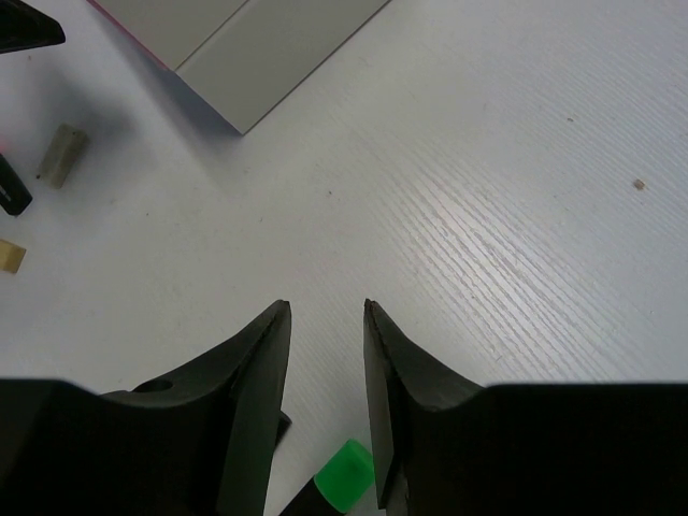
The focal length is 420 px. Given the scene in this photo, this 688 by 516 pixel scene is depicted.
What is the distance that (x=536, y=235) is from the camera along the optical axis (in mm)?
250

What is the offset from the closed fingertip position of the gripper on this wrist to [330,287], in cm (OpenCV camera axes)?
(-0.3, -0.1, 13.0)

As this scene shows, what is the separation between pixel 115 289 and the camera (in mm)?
328

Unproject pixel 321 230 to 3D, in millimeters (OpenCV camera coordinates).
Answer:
(-15, -23, 289)

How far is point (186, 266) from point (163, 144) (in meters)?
0.107

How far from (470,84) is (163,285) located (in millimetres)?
261

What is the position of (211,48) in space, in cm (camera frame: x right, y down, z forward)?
(-8.0, -12.9, 25.0)

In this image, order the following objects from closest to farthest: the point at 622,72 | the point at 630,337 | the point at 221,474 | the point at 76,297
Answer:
1. the point at 221,474
2. the point at 630,337
3. the point at 622,72
4. the point at 76,297

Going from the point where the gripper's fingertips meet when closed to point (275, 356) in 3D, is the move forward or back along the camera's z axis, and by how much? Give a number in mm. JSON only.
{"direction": "back", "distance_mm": 31}

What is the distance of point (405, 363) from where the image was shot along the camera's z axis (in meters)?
0.091

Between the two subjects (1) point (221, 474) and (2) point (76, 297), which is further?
(2) point (76, 297)

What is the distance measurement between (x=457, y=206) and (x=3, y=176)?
0.392 meters

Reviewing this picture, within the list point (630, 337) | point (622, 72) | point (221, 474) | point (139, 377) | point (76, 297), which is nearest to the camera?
point (221, 474)

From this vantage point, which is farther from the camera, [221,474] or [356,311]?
[356,311]

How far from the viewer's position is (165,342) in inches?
12.04

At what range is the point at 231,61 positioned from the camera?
265 mm

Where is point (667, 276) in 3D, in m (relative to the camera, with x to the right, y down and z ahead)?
(0.176, 0.007, 0.227)

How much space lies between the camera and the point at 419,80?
290mm

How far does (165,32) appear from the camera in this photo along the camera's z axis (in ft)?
0.740

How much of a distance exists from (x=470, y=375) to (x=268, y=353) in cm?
17.2

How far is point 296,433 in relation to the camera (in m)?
0.267

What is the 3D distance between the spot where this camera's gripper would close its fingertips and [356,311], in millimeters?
123

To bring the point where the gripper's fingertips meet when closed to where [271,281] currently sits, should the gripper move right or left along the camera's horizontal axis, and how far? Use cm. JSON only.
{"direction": "left", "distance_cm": 4.4}

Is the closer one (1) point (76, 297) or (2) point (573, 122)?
(2) point (573, 122)

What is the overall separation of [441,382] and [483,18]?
291mm

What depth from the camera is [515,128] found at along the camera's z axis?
266 millimetres

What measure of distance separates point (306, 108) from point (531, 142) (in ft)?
0.518
